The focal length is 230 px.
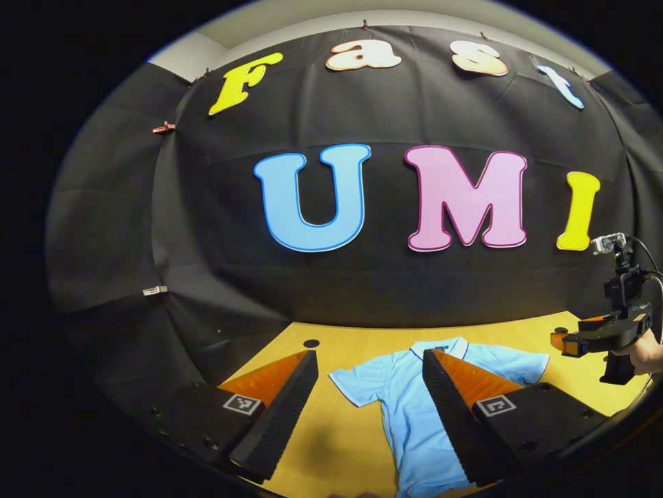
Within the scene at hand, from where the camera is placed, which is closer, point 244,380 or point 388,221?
point 244,380

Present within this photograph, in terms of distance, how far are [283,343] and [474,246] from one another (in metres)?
0.674

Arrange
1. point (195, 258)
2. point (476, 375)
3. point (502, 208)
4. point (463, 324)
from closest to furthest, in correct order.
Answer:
point (476, 375) → point (502, 208) → point (463, 324) → point (195, 258)

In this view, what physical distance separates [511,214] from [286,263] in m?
0.685

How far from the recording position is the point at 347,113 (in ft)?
1.756

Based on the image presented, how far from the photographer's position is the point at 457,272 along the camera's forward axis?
54.1 centimetres

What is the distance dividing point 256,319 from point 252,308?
0.053 meters

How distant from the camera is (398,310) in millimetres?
626

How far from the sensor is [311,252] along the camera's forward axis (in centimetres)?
65.2

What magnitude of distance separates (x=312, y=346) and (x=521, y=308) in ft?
2.294

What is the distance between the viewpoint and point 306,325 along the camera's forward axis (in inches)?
30.04

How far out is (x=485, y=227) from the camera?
1.590 feet

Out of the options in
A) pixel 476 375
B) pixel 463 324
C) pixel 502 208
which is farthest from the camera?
pixel 463 324

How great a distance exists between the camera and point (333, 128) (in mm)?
553

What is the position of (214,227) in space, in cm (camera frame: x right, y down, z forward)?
(-42.9, -8.9, 72.0)

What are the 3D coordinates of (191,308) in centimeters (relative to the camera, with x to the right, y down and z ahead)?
(-52.2, 23.5, 66.3)

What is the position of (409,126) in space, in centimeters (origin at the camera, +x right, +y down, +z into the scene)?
(19.7, -38.5, 49.4)

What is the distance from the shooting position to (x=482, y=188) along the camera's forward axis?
465 millimetres

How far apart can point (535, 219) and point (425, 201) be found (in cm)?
35.1

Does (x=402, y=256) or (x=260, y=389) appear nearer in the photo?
(x=260, y=389)

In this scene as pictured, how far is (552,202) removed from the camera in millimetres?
391

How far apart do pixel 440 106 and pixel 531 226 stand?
0.482 meters

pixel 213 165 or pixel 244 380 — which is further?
pixel 213 165
